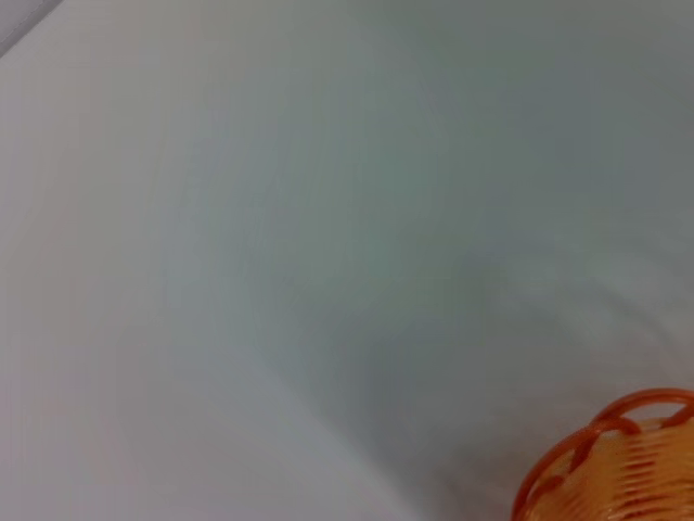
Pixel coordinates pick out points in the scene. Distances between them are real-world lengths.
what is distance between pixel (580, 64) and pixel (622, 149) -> 0.037 m
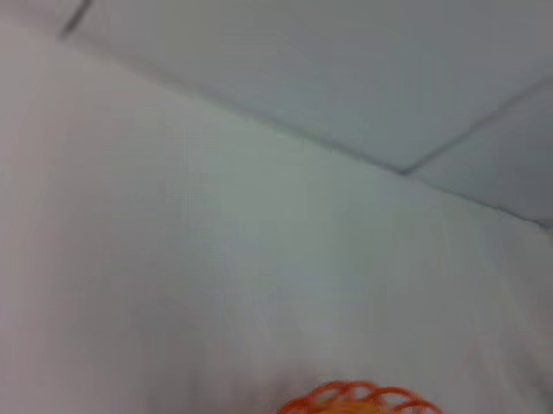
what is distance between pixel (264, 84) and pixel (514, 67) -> 0.220 m
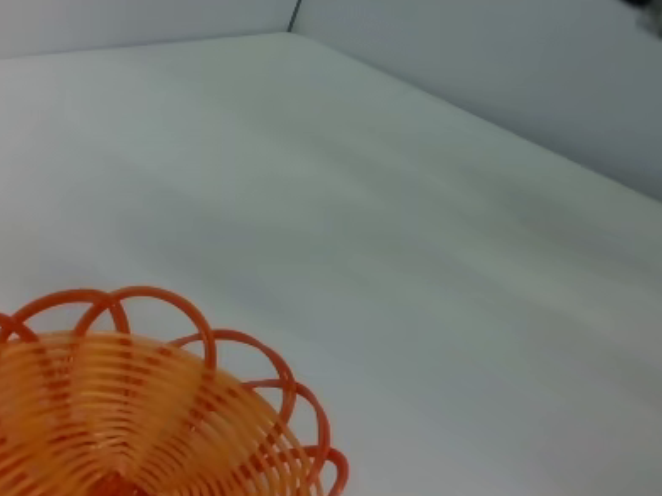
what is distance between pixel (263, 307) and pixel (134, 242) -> 0.066 m
